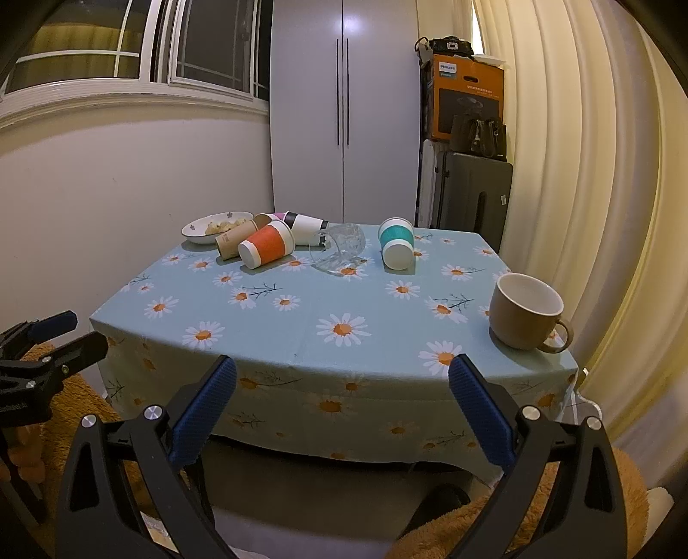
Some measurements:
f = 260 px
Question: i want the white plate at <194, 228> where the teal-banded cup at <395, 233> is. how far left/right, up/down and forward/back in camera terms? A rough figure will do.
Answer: right 51 cm; down 7 cm; back 19 cm

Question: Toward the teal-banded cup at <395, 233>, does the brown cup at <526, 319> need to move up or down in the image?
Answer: up

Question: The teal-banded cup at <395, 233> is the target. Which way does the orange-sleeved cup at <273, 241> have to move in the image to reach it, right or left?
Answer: right

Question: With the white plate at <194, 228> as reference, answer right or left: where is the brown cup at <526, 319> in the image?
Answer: right

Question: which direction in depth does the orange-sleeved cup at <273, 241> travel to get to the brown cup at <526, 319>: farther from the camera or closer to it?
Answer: closer

